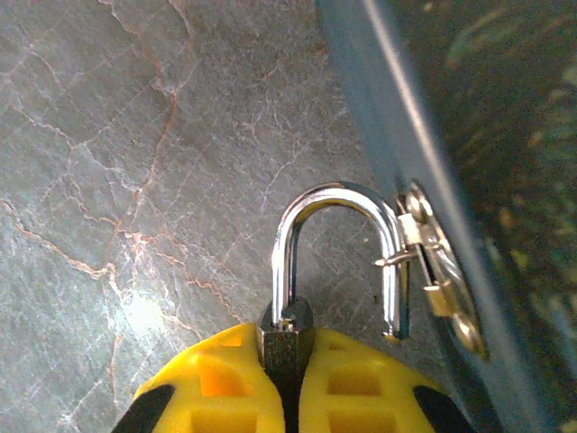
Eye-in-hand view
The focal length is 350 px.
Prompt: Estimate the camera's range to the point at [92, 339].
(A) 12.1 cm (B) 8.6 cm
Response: (A) 12.1 cm

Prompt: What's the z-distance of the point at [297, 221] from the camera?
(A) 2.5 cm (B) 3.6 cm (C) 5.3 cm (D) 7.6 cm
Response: (D) 7.6 cm

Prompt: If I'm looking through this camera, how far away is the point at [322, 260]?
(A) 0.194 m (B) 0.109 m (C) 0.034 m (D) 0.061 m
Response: (B) 0.109 m

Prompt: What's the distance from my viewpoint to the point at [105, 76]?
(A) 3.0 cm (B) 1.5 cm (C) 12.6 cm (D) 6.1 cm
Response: (C) 12.6 cm

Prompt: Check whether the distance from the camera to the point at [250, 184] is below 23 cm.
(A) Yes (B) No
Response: (A) Yes

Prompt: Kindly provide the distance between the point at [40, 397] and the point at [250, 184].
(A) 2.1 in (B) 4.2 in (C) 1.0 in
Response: (B) 4.2 in

